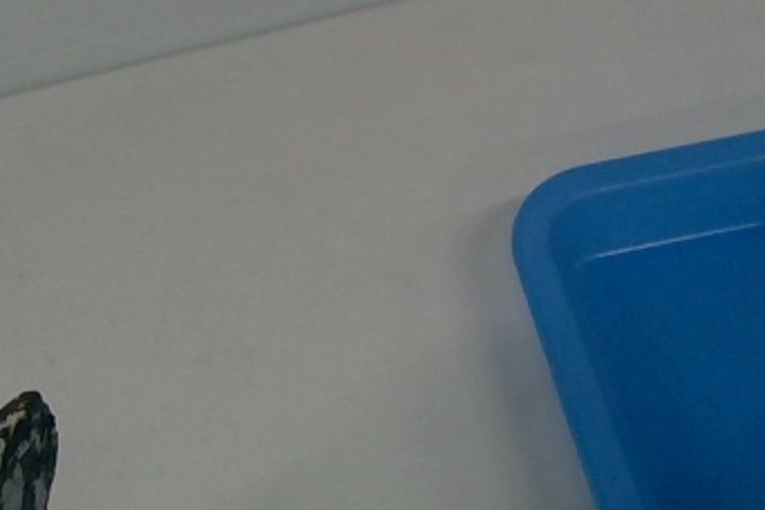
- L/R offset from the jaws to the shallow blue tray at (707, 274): Right: 125 millimeters
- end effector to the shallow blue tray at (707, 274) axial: 206 millimeters
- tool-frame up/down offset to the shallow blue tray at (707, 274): Down: 121 millimeters
